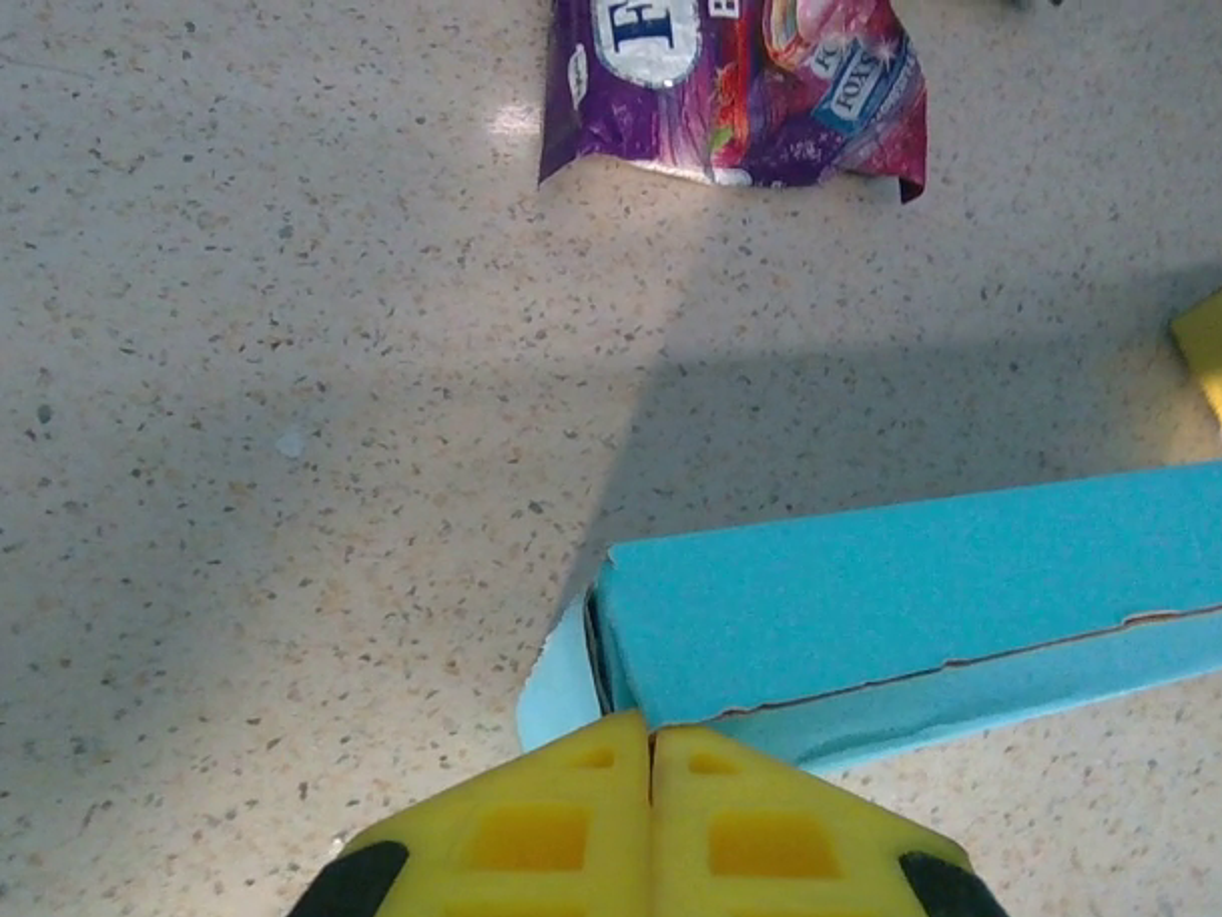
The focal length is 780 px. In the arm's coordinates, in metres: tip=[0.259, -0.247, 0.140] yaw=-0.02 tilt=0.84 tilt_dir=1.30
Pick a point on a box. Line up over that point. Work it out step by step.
Box: pixel (944, 602)
Going straight down, the gripper lands at: (526, 758)
Gap right in the image ≈ 0.046 m
Gap up in the image ≈ 0.023 m
Image right, in the arm's axes = (cos(yaw), sin(yaw)) = (cos(-0.02), sin(-0.02)) = (1.000, -0.020)
Image up, in the arm's axes = (-sin(yaw), cos(yaw)) = (0.020, 1.000)
Move = gap right * image right + gap up * image up = 0.046 * (1.000, -0.020) + 0.023 * (0.020, 1.000) = (0.046, 0.022) m
Target = tip + move = (0.259, -0.247) + (0.046, 0.022) = (0.305, -0.225) m
Length of the move = sqrt(0.046^2 + 0.022^2) = 0.051 m
Lined up already (within 0.02 m)? 0.051 >= 0.02, so no
